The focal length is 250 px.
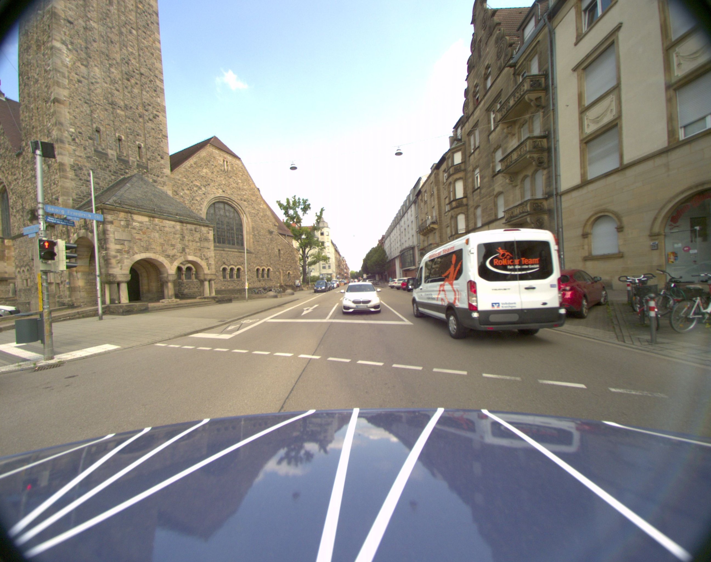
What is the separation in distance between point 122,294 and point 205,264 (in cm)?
586

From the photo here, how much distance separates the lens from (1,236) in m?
24.7

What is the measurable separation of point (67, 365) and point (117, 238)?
12.4 metres

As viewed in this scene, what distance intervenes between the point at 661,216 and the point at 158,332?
19930 millimetres

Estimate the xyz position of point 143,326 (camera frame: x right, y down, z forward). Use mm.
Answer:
(-9700, 1948, 11357)

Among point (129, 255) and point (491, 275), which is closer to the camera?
point (491, 275)

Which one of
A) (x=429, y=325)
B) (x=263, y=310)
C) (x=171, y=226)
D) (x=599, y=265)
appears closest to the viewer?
(x=429, y=325)

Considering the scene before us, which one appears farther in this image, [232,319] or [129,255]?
[129,255]

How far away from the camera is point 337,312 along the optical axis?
13.1m

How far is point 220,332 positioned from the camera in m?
9.98

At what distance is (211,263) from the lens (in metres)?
21.2

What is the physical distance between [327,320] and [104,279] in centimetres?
1494

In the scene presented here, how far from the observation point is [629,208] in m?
10.5

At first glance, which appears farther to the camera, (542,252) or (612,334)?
(612,334)

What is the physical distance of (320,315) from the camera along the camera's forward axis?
12425mm

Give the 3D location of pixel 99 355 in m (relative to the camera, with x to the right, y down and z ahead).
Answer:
(-7.59, 2.11, 7.37)

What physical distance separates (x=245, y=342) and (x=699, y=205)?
52.6ft

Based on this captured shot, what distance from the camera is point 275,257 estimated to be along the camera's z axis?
38191mm

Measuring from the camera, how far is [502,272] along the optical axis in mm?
4371

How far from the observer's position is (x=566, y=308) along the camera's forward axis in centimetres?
432

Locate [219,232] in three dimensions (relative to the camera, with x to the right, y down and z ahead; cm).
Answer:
(-1682, -633, 3060)

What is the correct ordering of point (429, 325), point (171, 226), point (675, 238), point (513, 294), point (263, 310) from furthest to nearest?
point (171, 226) > point (263, 310) > point (675, 238) > point (429, 325) > point (513, 294)

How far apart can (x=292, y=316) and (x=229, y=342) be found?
5.07 metres
